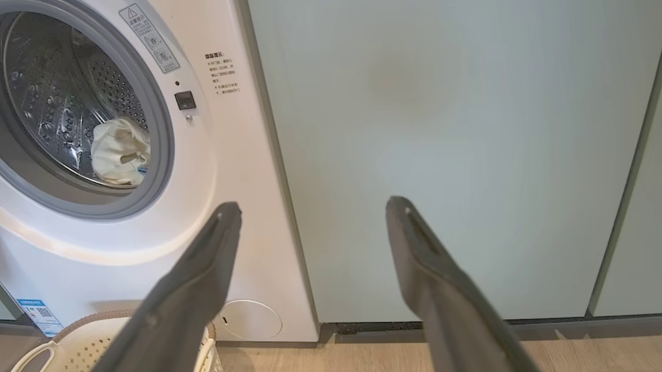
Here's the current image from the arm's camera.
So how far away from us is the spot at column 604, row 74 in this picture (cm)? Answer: 36.7
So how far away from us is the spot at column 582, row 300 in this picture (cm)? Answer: 54.1
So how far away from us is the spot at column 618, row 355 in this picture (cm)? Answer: 58.7
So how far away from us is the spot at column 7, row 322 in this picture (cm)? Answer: 74.7
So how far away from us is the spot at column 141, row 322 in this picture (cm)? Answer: 6.8
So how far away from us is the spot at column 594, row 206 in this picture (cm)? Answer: 45.2
